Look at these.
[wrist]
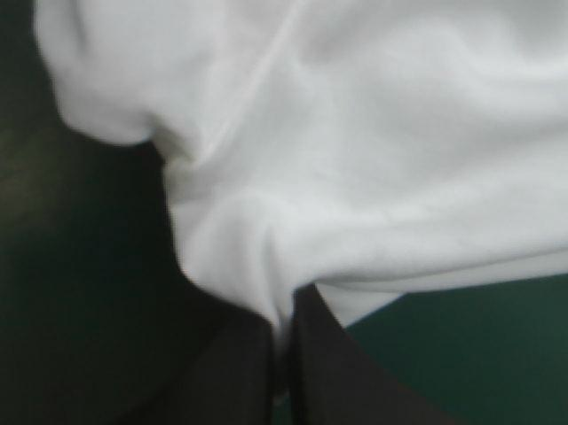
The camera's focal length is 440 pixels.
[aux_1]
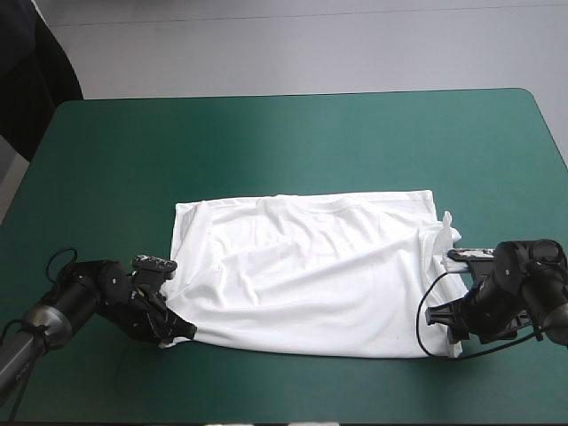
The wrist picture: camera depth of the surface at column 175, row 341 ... 122 mm
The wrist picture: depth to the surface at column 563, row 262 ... 139 mm
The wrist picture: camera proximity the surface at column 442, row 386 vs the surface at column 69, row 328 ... the surface at column 69, row 328
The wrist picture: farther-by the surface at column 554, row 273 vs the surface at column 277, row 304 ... 40 mm
